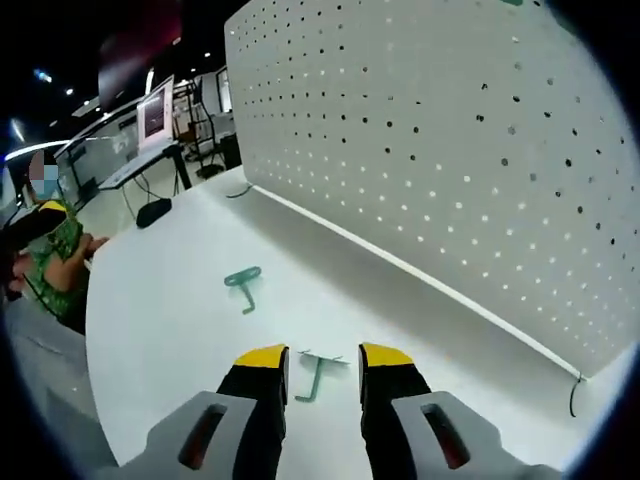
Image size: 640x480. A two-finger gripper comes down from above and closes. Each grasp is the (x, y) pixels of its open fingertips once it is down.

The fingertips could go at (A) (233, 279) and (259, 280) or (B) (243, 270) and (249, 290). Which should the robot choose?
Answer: B

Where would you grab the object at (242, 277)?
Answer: [[231, 268], [262, 293]]

